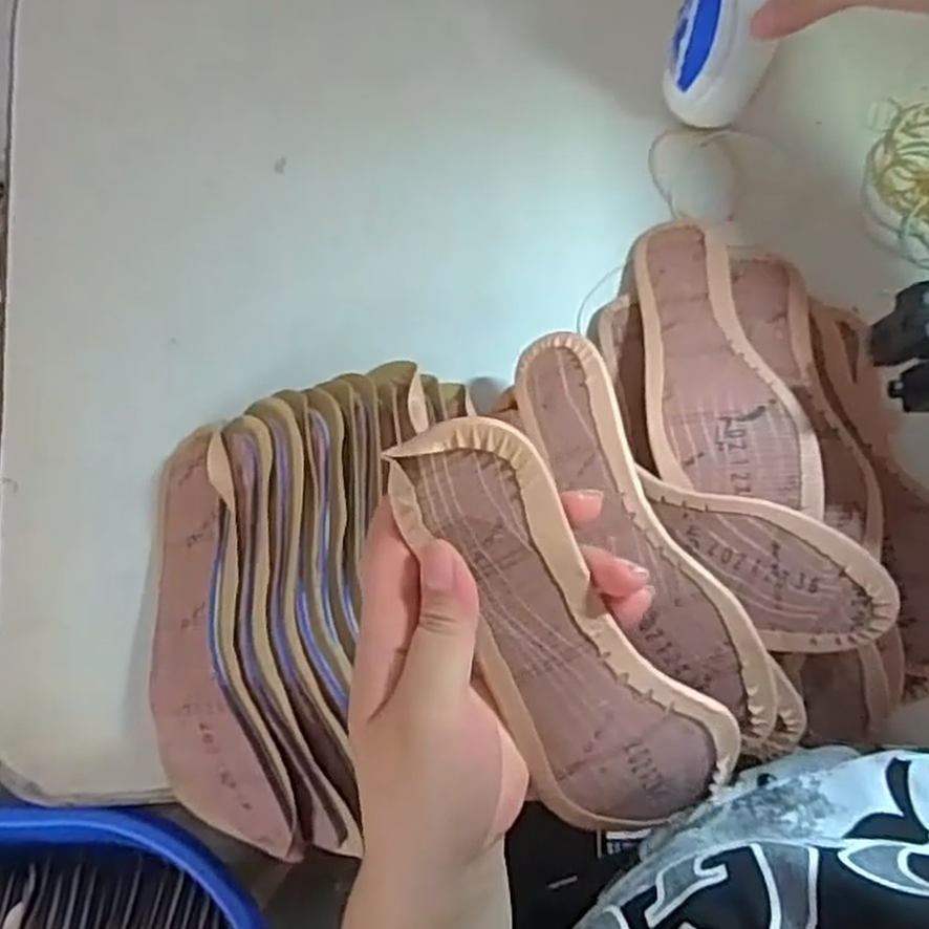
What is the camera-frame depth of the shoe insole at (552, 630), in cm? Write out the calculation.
Opposite edges: (402, 442), (676, 812)
Real span across the view ≈ 17.1 cm
Span in pixels = √((676 − 402)² + (812 − 442)²) = 460 px
Focal length ≈ 840 px
Depth = focal length × real span ÷ span in pixels = 840 × 17.1 ÷ 460 = 31.2 cm
